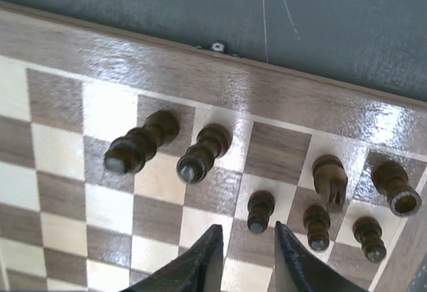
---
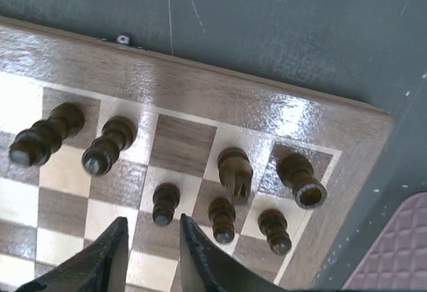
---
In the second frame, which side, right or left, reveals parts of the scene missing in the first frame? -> Right
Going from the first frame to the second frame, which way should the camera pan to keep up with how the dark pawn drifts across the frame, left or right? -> Left
